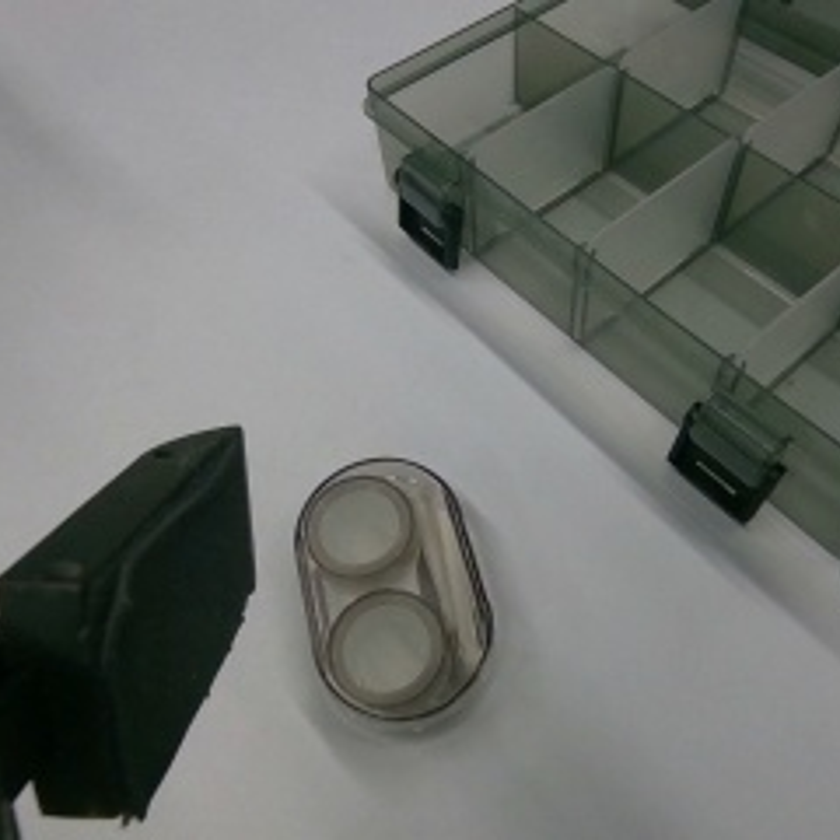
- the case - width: 0.041 meters
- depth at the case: 0.176 meters
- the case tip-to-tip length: 0.062 meters
